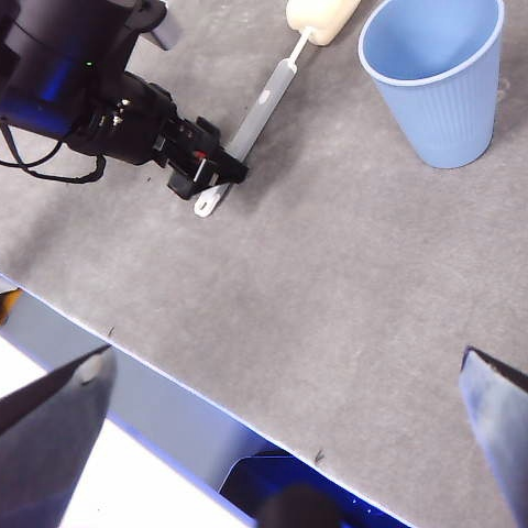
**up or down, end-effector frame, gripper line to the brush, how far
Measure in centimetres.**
Seen from the wrist camera, the brush sits off the gripper axis vertically, at 4.7 cm up.

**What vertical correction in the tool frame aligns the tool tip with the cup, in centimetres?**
In tool coordinates, the vertical delta from the gripper's pointing axis to the cup is 6.8 cm up.

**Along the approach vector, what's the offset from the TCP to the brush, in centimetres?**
The fingertips would draw level with the brush after a forward move of 36.9 cm.

